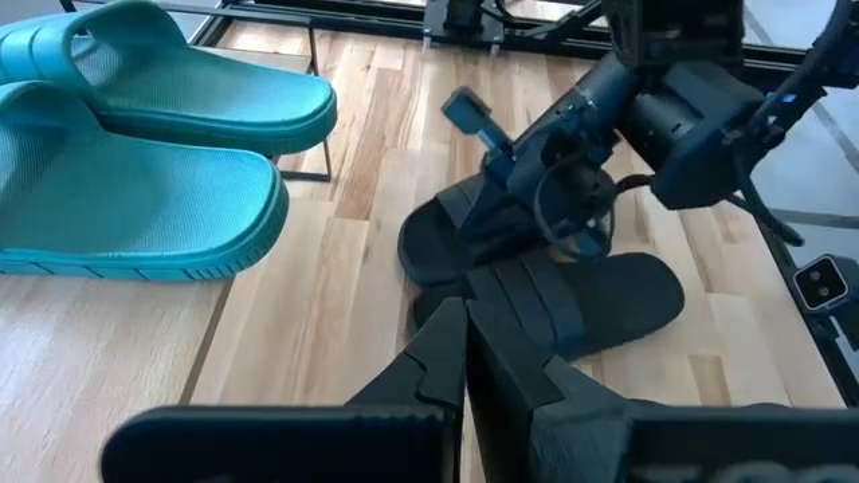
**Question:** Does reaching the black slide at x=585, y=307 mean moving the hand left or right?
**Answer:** right

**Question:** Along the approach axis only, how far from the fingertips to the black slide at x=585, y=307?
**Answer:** 24.7 centimeters

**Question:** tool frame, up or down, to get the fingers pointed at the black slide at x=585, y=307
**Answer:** down

